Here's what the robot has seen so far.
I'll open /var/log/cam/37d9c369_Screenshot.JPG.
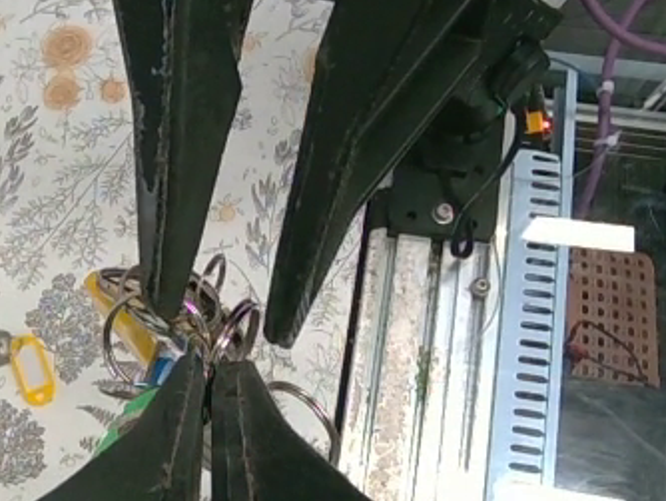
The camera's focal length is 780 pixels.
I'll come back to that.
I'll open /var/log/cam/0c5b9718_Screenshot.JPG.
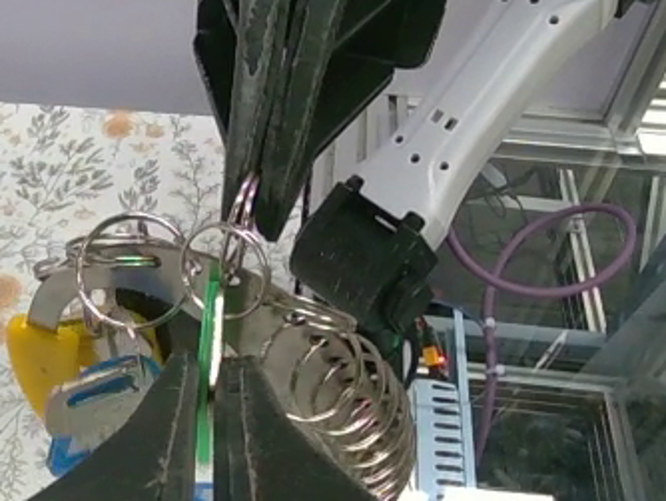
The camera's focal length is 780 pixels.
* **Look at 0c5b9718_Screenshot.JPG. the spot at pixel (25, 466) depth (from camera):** 0.508 metres.
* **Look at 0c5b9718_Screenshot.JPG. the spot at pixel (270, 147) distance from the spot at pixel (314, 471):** 0.070 metres.
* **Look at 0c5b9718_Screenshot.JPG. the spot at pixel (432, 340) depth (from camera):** 0.623 metres.
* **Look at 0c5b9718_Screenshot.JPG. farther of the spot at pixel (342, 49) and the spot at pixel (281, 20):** The spot at pixel (342, 49).
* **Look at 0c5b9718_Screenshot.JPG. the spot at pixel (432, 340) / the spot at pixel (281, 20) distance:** 0.498 metres.
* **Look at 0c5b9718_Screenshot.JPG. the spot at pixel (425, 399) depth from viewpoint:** 0.578 metres.
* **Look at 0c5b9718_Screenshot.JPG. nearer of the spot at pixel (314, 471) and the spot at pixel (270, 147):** The spot at pixel (314, 471).
